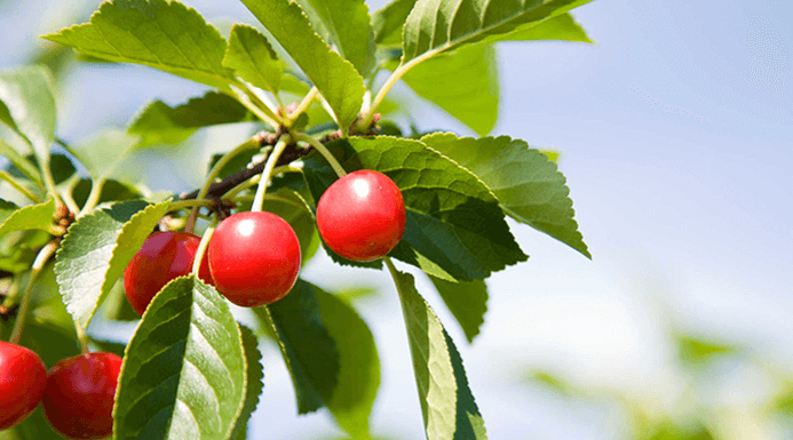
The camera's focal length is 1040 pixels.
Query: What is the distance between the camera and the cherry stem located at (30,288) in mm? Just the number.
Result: 234
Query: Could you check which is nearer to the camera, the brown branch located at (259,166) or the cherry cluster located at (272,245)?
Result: cherry cluster
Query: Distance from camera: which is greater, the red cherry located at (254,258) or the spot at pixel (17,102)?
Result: spot at pixel (17,102)
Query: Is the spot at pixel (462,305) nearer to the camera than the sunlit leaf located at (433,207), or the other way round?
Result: sunlit leaf located at (433,207)
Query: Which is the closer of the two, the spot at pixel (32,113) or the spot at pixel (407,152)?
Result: spot at pixel (407,152)
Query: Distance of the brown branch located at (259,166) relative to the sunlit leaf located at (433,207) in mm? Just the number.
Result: 46
